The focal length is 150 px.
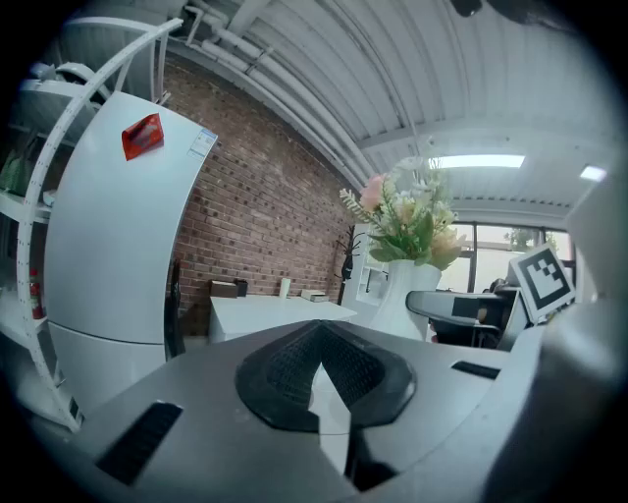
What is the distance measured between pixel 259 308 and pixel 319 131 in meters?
1.776

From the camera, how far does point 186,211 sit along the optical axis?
2.669 feet

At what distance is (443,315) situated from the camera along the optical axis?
0.377 ft

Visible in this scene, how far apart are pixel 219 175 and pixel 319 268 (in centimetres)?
145.0

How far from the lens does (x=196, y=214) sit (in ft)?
2.845

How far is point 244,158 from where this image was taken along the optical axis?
1.068m

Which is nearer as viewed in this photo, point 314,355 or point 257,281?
point 314,355

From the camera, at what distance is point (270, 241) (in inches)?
52.53

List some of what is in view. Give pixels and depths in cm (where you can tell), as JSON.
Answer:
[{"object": "table", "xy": [266, 309], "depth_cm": 94.6}, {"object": "flowers", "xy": [407, 211]}]

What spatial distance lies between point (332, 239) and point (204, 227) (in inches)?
59.19

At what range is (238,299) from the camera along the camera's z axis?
39.66 inches

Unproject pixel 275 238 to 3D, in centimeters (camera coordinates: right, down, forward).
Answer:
(-39.1, -11.2, 136.9)

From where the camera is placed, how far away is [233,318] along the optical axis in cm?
67.7

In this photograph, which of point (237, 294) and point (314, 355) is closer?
point (314, 355)

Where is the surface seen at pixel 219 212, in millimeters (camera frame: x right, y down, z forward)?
(-733, -282, 984)

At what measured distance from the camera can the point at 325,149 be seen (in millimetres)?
1714

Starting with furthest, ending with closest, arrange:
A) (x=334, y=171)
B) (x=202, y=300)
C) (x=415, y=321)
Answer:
(x=334, y=171)
(x=202, y=300)
(x=415, y=321)

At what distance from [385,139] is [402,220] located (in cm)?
212.1
